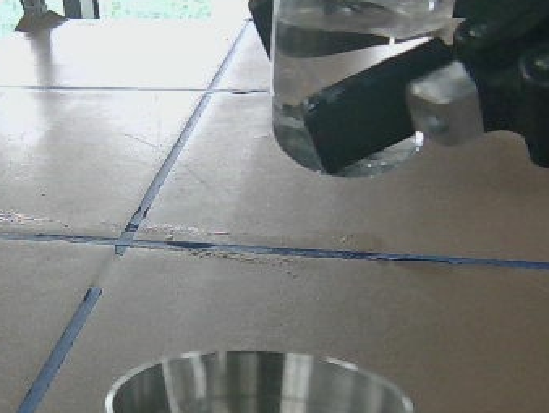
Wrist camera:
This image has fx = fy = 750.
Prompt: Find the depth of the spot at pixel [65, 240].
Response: It's roughly 60.8 cm from the lens.

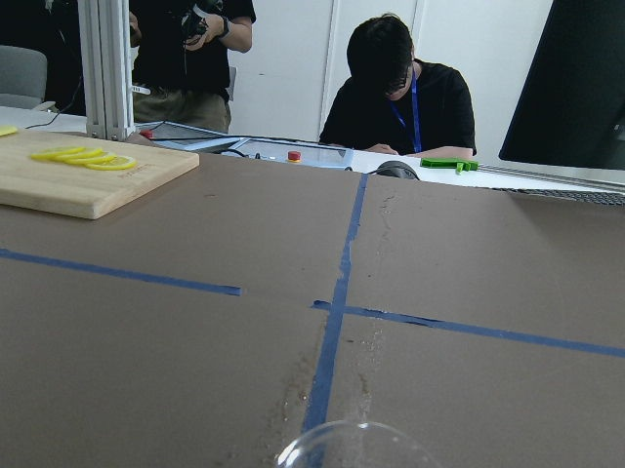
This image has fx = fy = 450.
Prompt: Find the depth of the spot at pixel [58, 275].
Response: It's roughly 32.8 cm from the lens.

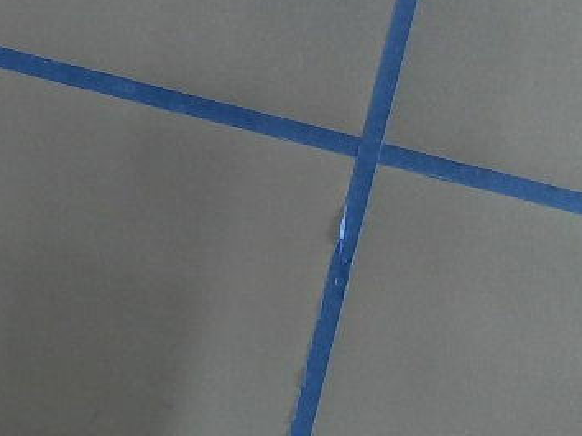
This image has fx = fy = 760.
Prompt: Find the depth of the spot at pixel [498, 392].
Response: It's roughly 36.7 cm from the lens.

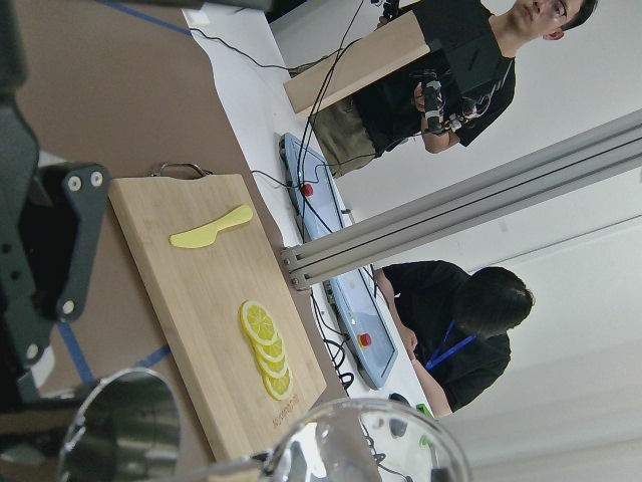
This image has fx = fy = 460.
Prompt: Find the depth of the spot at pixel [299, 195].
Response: It's roughly 105.7 cm from the lens.

